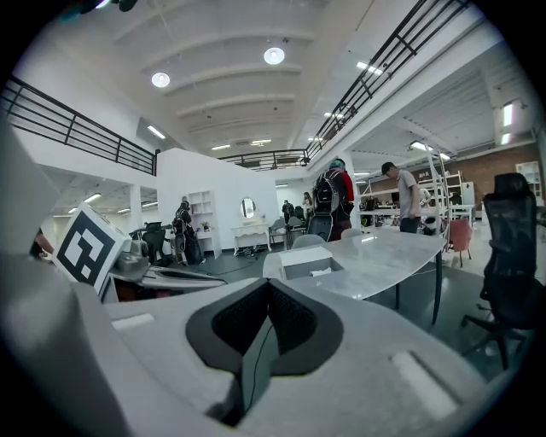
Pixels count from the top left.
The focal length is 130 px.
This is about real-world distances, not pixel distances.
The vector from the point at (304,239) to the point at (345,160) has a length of 10 ft.
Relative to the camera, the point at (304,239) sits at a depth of 4 ft.
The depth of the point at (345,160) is 10 ft.
